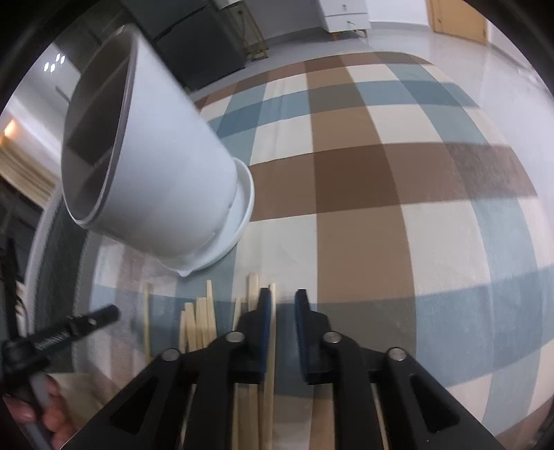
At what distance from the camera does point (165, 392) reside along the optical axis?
0.146ft

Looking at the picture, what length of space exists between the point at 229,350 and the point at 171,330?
12.7 centimetres

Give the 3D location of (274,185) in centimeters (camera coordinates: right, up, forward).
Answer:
(-0.7, 4.7, 17.8)

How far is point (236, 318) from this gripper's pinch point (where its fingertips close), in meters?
0.04

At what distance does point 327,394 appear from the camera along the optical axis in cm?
10.5

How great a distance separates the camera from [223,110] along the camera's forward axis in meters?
0.28

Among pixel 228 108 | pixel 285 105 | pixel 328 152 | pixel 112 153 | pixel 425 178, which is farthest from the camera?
pixel 228 108

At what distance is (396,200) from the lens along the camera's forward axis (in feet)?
0.45

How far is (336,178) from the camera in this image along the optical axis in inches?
6.34

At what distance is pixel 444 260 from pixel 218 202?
0.15 metres

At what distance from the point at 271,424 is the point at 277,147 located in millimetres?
235

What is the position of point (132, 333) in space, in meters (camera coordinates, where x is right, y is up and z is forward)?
(-0.163, -0.101, 0.174)

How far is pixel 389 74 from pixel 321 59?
0.428 feet

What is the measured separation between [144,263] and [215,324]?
0.408 feet

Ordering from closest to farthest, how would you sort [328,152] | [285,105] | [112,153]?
[112,153], [328,152], [285,105]

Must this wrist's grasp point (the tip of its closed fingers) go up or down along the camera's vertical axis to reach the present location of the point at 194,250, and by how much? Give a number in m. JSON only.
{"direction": "up", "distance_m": 0.029}

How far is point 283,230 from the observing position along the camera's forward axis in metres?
0.16

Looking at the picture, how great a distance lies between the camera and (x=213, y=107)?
0.969 feet

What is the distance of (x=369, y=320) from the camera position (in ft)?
0.38

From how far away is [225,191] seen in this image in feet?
0.46

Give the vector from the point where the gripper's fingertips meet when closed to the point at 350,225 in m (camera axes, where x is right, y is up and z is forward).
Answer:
(0.046, 0.047, 0.014)

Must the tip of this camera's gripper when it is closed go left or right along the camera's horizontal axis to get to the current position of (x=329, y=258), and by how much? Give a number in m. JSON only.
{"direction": "right", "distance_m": 0.030}

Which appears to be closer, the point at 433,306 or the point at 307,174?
the point at 433,306

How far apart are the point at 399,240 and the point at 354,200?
4.4cm

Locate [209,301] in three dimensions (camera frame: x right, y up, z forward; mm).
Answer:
(-57, -47, 154)

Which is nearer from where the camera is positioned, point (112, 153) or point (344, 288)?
point (112, 153)

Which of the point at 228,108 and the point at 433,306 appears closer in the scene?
the point at 433,306
